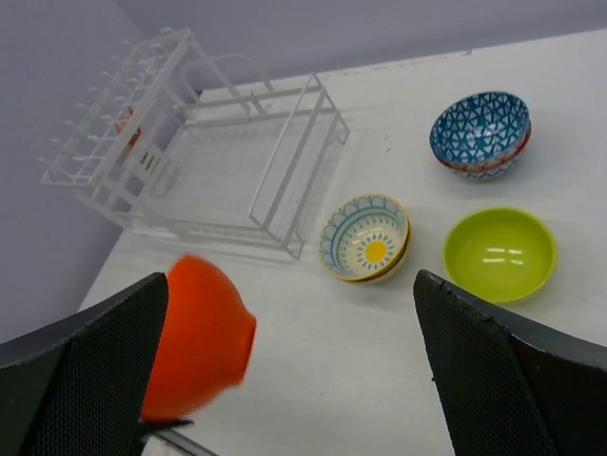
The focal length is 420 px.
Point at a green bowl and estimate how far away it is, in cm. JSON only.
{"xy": [501, 251], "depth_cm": 46.6}
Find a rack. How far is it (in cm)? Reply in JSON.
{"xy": [177, 165], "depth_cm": 90.6}
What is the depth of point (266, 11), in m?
0.797
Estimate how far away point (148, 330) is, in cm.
12.5
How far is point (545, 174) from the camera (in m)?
0.509
